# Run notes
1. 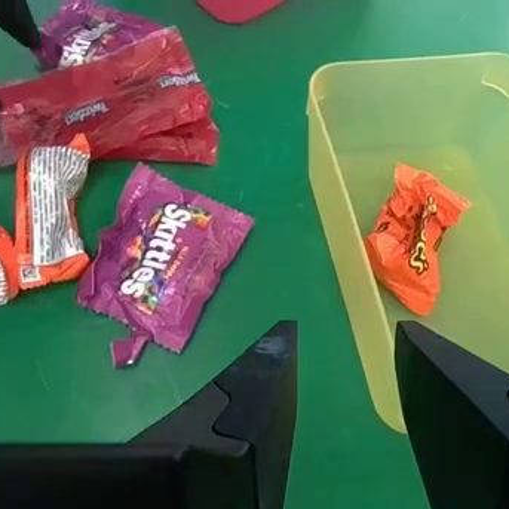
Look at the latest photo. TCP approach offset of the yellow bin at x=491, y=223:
19 centimetres.
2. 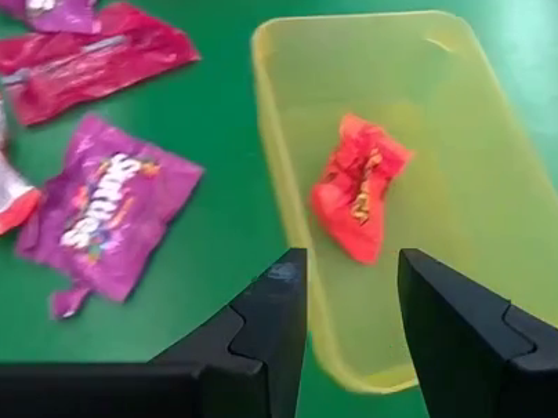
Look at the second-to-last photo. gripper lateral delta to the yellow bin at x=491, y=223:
Right: 10 centimetres.
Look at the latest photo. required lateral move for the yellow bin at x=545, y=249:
Right.
